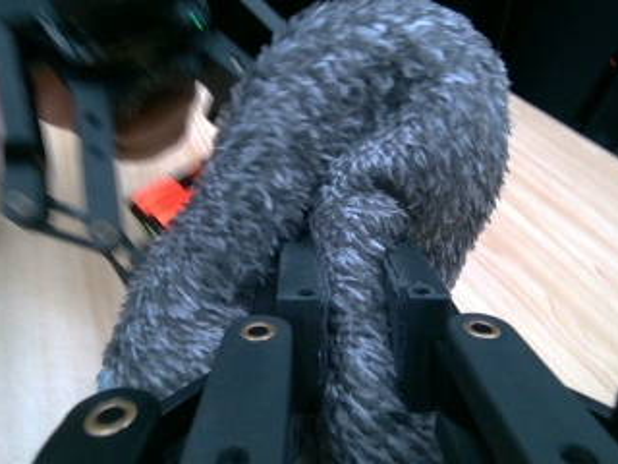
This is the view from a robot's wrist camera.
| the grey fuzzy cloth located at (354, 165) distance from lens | 88mm. |
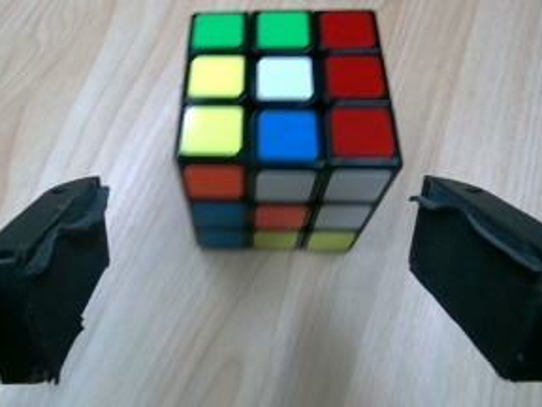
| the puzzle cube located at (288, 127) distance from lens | 103mm. |
